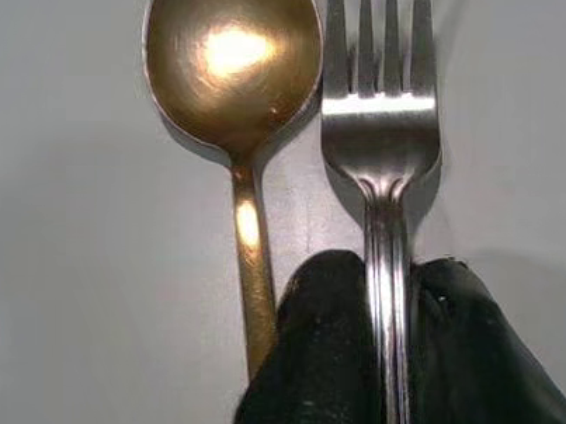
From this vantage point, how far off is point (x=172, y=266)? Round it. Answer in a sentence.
That's 5 in.

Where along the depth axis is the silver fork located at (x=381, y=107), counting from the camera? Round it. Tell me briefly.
Depth: 4 in.

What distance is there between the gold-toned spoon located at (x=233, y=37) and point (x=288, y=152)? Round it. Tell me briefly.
Looks like 1 in.

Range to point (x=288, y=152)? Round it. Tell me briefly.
5 in.

